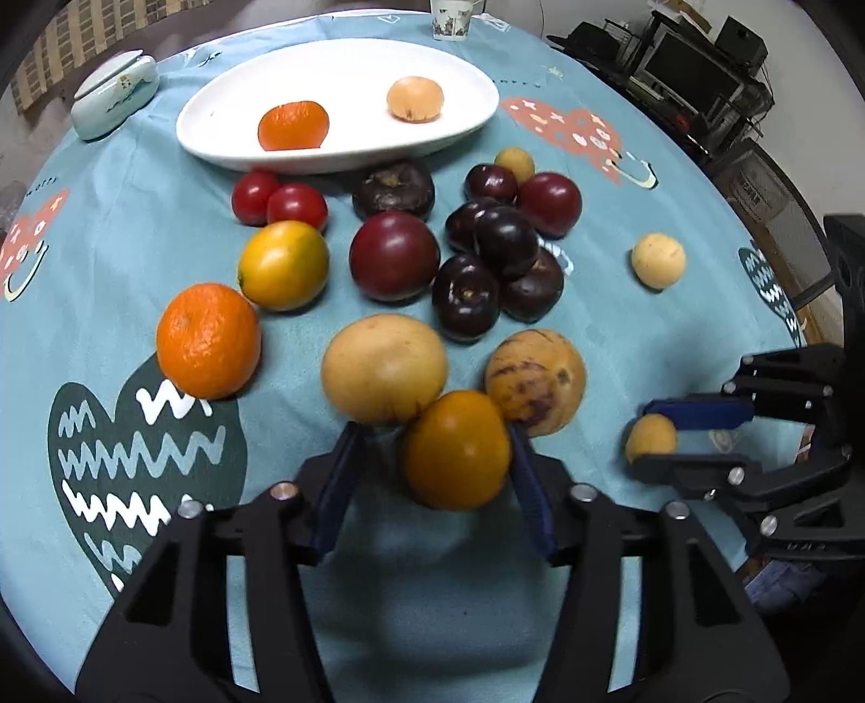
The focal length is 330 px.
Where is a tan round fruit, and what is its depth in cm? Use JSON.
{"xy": [385, 364], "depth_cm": 9.5}
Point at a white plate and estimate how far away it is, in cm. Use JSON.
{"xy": [350, 77], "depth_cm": 23.5}
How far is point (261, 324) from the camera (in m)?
0.13
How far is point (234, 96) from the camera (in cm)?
19.6
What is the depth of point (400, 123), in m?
0.20
